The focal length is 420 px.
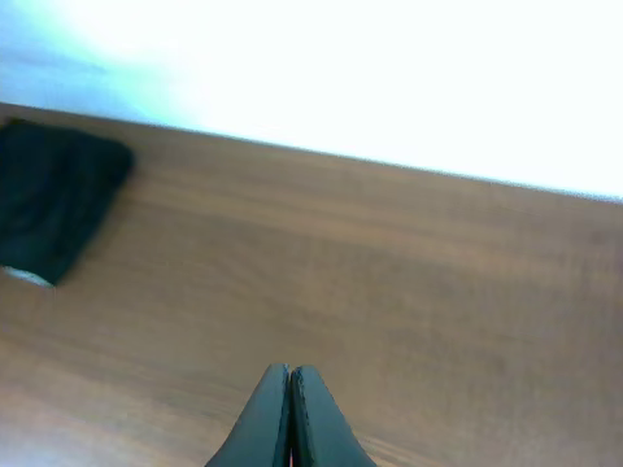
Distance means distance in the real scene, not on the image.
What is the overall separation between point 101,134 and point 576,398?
83.4 centimetres

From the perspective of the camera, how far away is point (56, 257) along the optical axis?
0.603 meters

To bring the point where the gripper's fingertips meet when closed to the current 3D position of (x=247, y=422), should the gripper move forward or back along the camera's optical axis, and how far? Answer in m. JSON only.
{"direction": "back", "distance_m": 0.030}

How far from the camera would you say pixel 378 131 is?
607mm

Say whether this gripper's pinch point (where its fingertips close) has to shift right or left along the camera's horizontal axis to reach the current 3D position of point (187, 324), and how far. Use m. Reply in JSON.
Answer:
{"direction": "left", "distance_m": 0.168}

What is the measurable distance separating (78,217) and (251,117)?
0.998 feet

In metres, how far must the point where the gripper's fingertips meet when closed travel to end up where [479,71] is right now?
0.476

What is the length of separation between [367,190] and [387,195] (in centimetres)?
3.0

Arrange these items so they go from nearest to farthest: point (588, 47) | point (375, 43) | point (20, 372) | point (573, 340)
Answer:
1. point (588, 47)
2. point (375, 43)
3. point (573, 340)
4. point (20, 372)

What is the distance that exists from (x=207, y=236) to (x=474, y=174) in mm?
410

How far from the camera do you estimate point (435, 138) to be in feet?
1.922

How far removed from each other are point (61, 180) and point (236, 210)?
27.3cm

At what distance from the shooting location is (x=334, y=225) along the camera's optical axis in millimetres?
627

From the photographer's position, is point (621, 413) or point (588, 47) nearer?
point (588, 47)

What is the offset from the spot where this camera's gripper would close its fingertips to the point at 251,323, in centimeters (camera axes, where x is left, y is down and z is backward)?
(7.7, 8.8, -47.7)

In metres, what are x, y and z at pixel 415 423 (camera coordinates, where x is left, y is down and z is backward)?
(-0.122, 0.222, -0.498)

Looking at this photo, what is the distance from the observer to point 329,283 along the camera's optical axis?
1.923 ft

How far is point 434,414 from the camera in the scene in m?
0.501

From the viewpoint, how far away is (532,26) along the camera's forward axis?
1.360ft

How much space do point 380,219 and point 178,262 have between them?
1.010 feet

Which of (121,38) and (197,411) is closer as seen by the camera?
(197,411)

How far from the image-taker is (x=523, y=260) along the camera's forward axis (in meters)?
0.575

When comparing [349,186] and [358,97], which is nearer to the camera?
[358,97]

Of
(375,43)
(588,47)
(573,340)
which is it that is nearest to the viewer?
(588,47)

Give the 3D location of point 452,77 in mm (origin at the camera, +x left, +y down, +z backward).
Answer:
(-161, -180, -490)

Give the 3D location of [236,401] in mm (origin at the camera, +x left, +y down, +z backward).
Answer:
(95, 212, -527)

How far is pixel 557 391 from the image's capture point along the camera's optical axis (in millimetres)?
500
